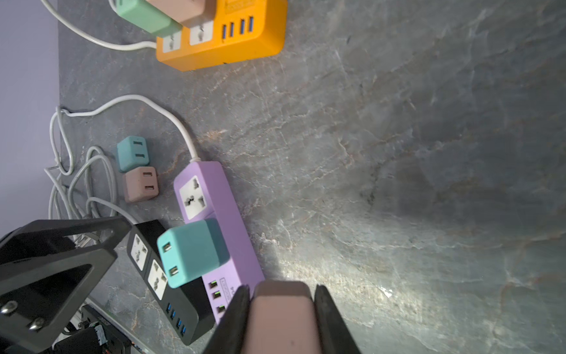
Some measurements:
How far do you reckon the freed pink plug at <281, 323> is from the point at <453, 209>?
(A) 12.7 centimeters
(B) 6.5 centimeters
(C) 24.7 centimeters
(A) 12.7 centimeters
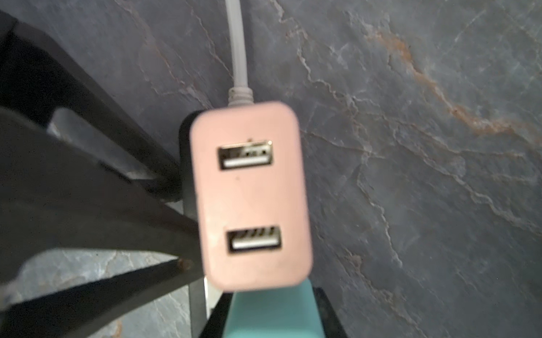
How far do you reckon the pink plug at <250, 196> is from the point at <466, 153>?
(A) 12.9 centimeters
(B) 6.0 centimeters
(A) 12.9 centimeters
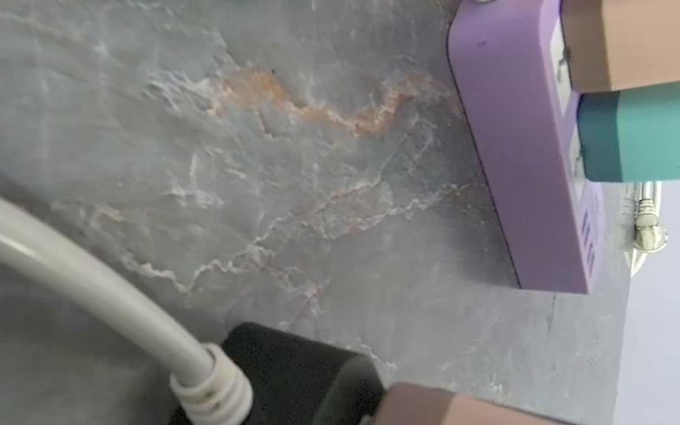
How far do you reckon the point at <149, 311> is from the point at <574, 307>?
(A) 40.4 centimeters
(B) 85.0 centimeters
(A) 40.4 centimeters
